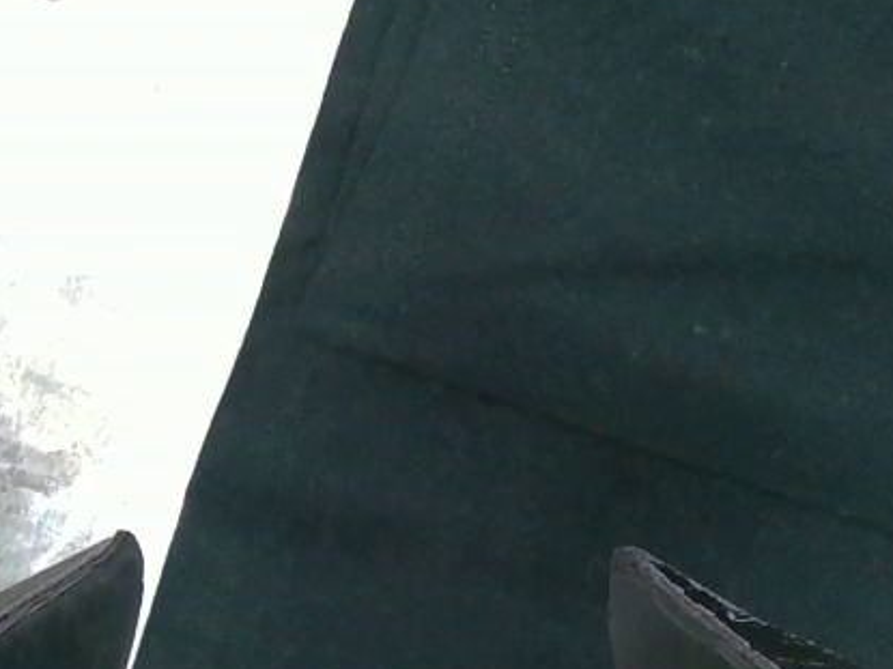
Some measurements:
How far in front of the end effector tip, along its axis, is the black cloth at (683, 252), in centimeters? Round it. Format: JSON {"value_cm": 10}
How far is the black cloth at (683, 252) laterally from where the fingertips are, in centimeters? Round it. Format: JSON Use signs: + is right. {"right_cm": 8}
